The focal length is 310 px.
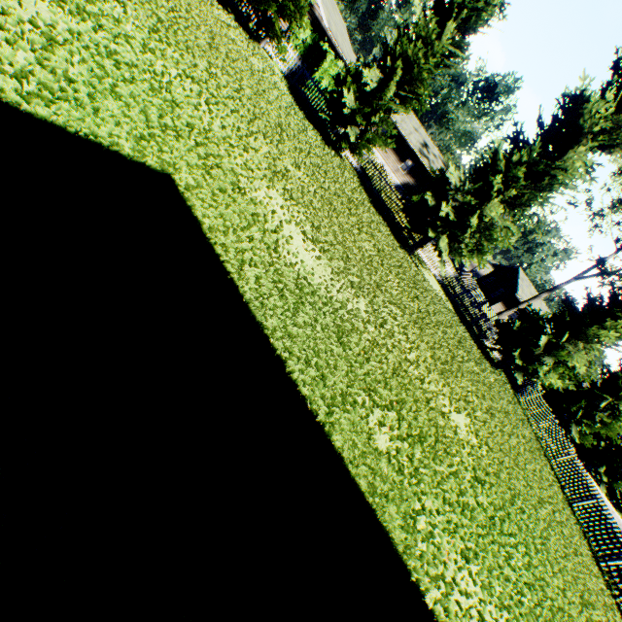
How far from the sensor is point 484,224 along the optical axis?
15.5 m

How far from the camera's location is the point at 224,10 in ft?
49.9

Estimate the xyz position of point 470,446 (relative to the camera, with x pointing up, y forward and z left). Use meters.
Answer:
(-3.56, 8.16, -4.20)

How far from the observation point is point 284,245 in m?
6.12

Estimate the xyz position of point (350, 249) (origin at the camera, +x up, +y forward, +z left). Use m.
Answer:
(1.86, 9.38, -1.19)

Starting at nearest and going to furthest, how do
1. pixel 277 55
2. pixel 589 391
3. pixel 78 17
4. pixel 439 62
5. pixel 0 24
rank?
1. pixel 0 24
2. pixel 78 17
3. pixel 439 62
4. pixel 277 55
5. pixel 589 391

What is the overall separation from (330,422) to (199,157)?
4790 millimetres

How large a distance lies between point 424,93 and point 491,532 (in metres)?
17.1

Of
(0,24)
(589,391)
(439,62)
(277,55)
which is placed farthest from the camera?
(589,391)

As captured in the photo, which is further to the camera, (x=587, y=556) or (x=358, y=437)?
(x=587, y=556)

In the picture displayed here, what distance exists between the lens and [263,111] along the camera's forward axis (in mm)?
10266

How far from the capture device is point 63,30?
4328 millimetres

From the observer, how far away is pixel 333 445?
13.2 ft

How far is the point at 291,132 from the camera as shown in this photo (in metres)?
11.6

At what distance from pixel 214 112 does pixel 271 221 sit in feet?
10.0

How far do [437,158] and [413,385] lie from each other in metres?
40.8

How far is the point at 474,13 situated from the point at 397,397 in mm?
15855

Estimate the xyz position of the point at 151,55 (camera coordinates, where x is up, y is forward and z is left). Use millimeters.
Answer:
(5069, 6180, 3177)

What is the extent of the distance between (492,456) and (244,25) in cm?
2338

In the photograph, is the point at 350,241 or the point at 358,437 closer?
the point at 358,437

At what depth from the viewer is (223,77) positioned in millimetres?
8859

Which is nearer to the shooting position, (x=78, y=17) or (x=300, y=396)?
(x=300, y=396)

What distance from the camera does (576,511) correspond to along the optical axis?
14.3m
